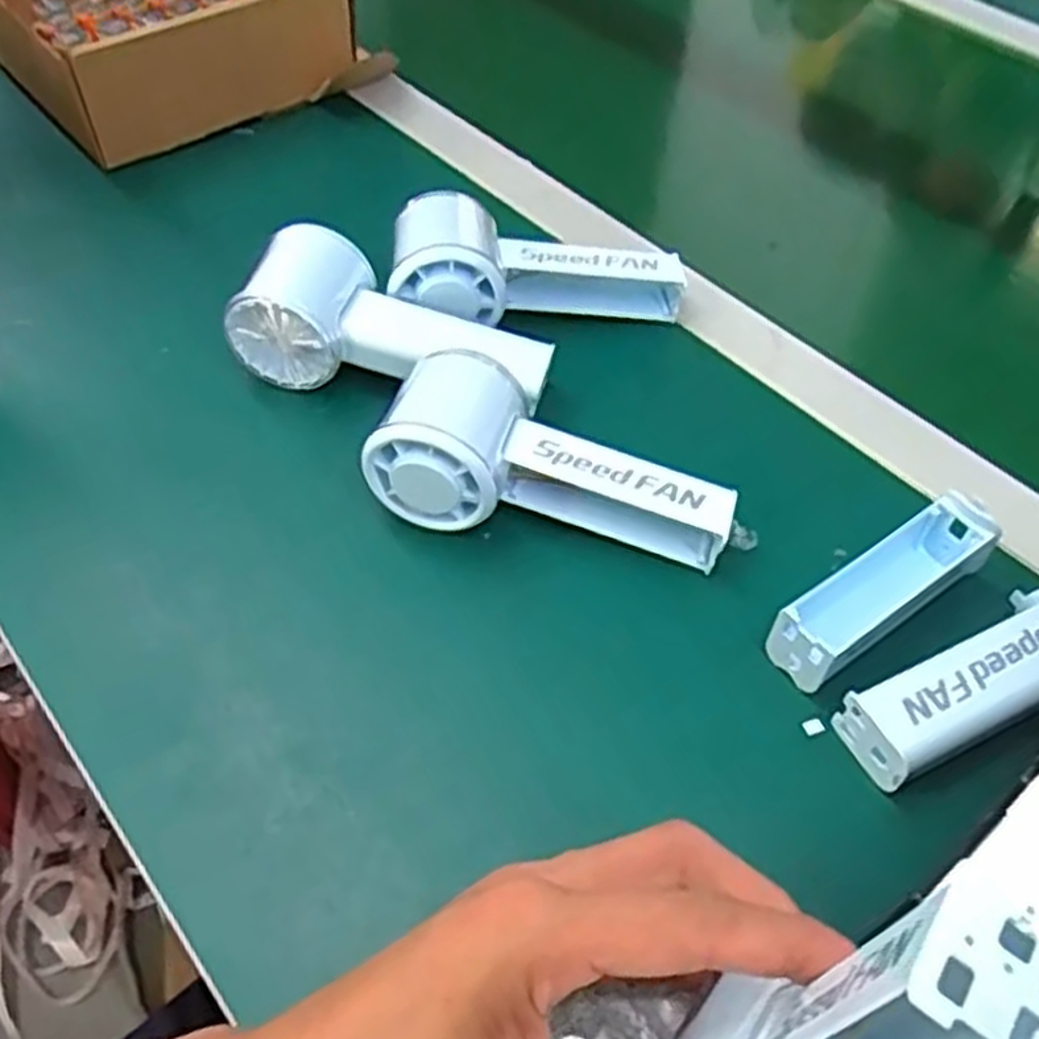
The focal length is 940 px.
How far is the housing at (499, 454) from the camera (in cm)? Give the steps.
Endpoints: (392, 403), (707, 574)
True size ≈ 15.4 cm
Size in pixels = sqrt((707 - 392)^2 + (574 - 403)^2) = 358 px
Distance = focal length * true size / size in pixels = 940 * 15.4 / 358 = 40.4 cm
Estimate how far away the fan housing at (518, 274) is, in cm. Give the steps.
Endpoints: (395, 236), (676, 316)
True size ≈ 15.4 cm
Size in pixels = sqrt((676 - 395)^2 + (316 - 236)^2) = 292 px
Distance = focal length * true size / size in pixels = 940 * 15.4 / 292 = 49.6 cm
